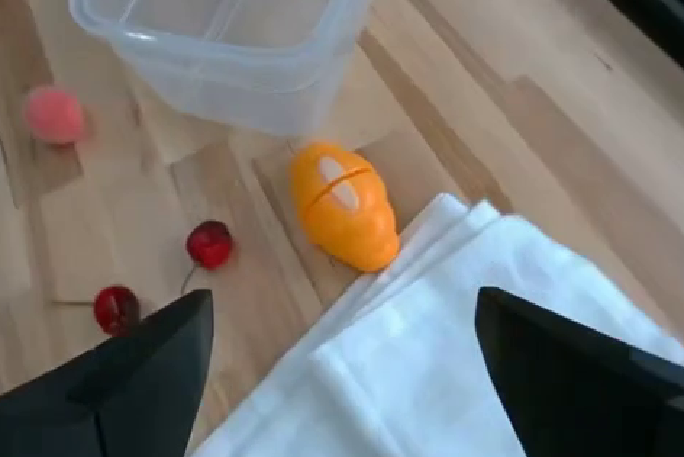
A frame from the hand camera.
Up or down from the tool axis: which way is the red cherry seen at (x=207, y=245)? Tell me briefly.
It's down in the gripper's frame.
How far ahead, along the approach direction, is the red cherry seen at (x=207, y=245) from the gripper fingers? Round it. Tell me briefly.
0.12 m forward.
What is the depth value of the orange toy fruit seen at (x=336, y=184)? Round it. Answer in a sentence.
The camera is 0.21 m from the orange toy fruit seen at (x=336, y=184).
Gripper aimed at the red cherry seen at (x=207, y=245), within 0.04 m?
no
